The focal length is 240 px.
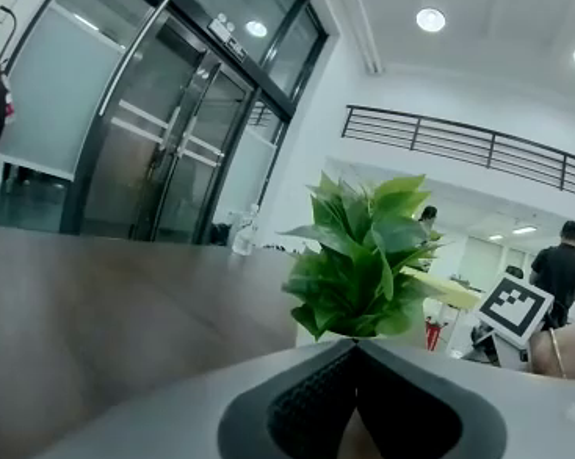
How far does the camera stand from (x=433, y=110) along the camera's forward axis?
370.7cm

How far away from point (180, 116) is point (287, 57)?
6.661 feet

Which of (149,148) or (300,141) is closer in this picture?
(149,148)

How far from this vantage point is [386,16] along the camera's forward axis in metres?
3.147

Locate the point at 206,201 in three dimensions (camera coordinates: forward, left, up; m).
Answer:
(3.143, 1.068, 0.360)

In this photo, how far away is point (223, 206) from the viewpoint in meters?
3.372

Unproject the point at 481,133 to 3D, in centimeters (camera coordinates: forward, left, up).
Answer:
(324.1, -352.6, 186.0)

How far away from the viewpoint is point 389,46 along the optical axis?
3.805 meters

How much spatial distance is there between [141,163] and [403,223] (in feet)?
9.015

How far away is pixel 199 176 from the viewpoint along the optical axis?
2965 mm

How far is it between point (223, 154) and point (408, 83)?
13.015 feet

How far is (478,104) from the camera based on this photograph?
127.82 inches

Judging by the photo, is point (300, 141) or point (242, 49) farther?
point (300, 141)

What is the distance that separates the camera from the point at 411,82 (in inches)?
156.21

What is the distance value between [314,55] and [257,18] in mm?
1360

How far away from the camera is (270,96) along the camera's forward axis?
326.7 cm
